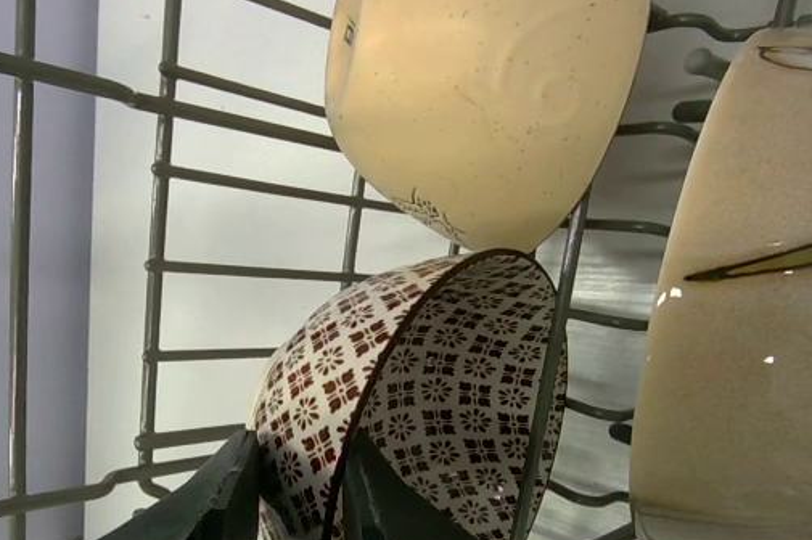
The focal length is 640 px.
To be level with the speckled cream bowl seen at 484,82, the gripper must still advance 7.5 centimetres.
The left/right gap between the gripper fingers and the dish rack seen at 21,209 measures 7.4 centimetres left.
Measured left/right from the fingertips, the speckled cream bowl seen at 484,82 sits 4.6 centimetres right.
